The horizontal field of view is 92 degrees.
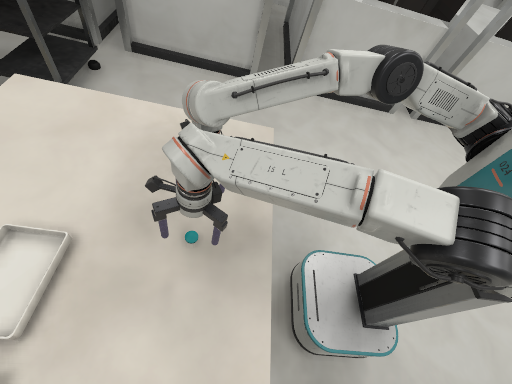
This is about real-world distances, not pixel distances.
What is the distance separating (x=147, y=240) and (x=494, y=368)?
2153mm

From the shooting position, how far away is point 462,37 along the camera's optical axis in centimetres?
256.5

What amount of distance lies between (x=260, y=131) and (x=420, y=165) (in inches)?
88.44

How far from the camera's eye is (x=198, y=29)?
94.42 inches

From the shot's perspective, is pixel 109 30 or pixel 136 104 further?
pixel 109 30

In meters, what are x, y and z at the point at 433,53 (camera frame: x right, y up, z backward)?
(1.728, 1.348, -2.417)

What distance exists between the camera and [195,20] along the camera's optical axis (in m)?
2.337

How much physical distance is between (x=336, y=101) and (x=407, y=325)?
7.513 ft

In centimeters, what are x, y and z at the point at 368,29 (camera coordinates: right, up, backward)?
(105.3, 152.1, -232.4)

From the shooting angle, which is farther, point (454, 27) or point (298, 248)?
point (454, 27)

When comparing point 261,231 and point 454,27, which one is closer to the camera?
point 261,231

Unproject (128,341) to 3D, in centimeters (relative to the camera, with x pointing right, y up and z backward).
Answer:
(-26.6, -31.2, -51.9)

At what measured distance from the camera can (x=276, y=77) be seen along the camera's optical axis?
1.537 ft

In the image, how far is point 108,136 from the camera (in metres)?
0.809

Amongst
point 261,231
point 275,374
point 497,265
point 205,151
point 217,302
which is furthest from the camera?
point 275,374

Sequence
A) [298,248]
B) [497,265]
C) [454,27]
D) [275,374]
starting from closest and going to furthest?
[497,265] → [275,374] → [298,248] → [454,27]

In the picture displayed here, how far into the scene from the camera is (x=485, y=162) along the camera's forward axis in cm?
60.6

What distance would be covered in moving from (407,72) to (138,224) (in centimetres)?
71.6

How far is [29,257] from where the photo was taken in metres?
0.564

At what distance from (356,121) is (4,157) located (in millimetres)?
2791

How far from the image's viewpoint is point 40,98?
83.8 cm

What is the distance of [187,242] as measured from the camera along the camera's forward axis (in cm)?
66.5

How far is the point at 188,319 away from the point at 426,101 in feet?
2.390
